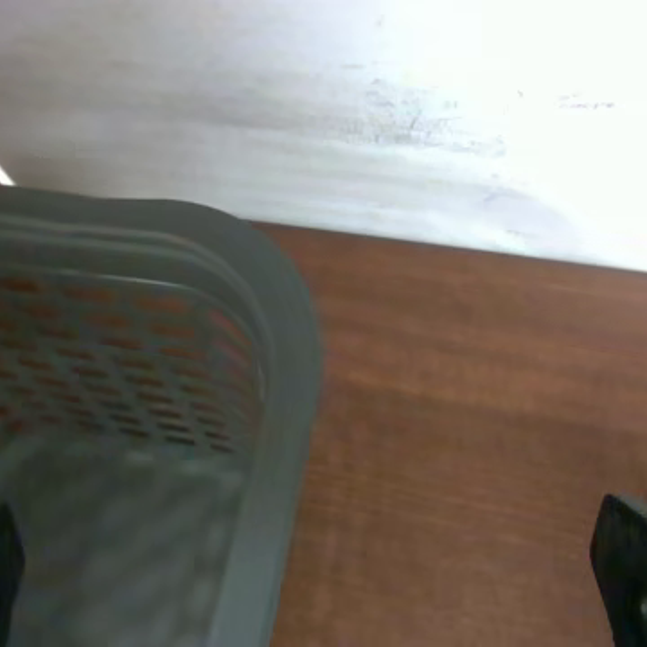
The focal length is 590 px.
Question: Should the end effector go left or right so it's aligned with the grey basket at [40, 349]?
a: right b: left
Answer: b

Question: How far ahead of the fingertips, along the gripper's axis, is the grey basket at [40, 349]?
a: 21.8 centimetres b: 11.4 centimetres
Answer: a

